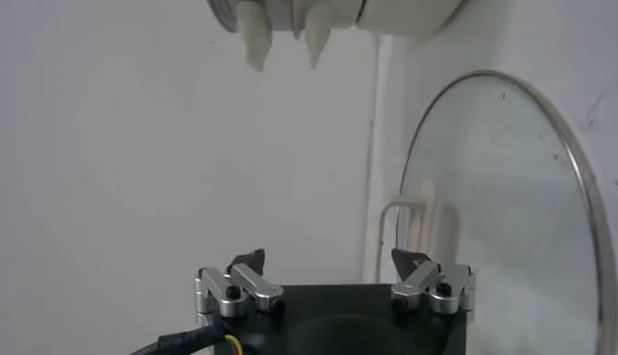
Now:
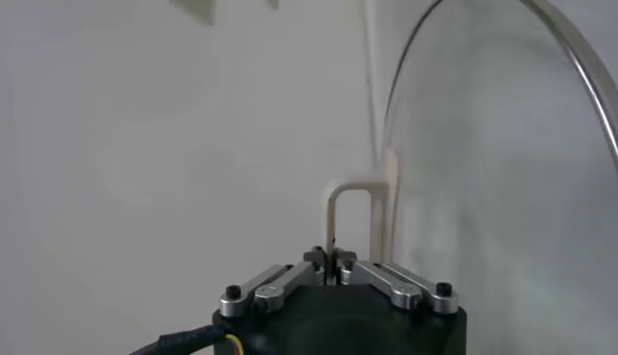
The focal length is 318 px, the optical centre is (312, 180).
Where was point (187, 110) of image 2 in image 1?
[209, 118]
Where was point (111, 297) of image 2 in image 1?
[100, 276]
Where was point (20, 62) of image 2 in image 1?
[66, 48]
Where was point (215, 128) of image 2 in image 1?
[231, 139]
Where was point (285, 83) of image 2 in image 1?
[300, 111]
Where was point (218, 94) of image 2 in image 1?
[239, 109]
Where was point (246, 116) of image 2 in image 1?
[260, 133]
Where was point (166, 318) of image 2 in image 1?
[149, 304]
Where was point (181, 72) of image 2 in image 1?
[210, 85]
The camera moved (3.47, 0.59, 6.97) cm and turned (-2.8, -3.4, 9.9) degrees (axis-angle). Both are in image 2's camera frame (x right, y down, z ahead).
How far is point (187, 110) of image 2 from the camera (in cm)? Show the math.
Match in image 1: (209, 118)
Lens distortion: small
Corrected for the turn = (209, 118) rotated by (2.8, 3.4, -9.9) degrees = (218, 120)
Disparity in x = 218 - 187 = 31 px
Pixels from centre = 218 - 312 = -94 px
Depth = (focal length · move right - pixels from centre · move ahead) / disparity = (318 · 3.47 - (-94) · 6.97) / 31 = (1103.46 - (-655.18)) / 31 = 1758.64 / 31 = 56.7 cm
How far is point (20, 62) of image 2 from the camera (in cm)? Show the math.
Match in image 1: (66, 48)
Lens distortion: small
Corrected for the turn = (66, 48) rotated by (2.8, 3.4, -9.9) degrees = (71, 78)
Disparity in x = 71 - 20 = 51 px
Pixels from centre = 71 - 312 = -241 px
Depth = (focal length · move right - pixels from centre · move ahead) / disparity = (318 · 3.47 - (-241) · 6.97) / 51 = (1103.46 - (-1679.77)) / 51 = 2783.23 / 51 = 54.6 cm
